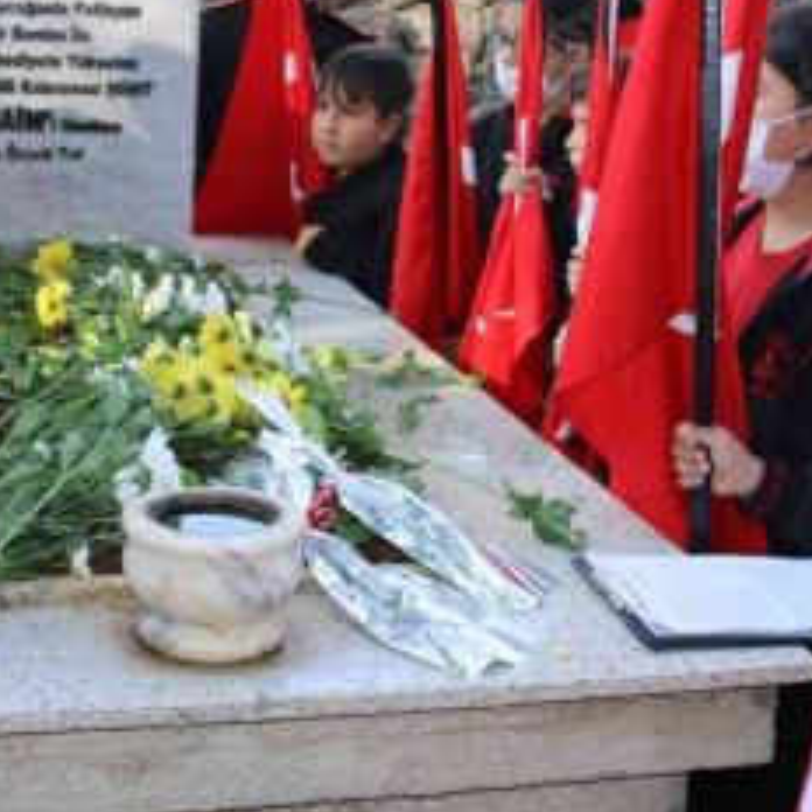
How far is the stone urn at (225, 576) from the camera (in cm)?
218.9
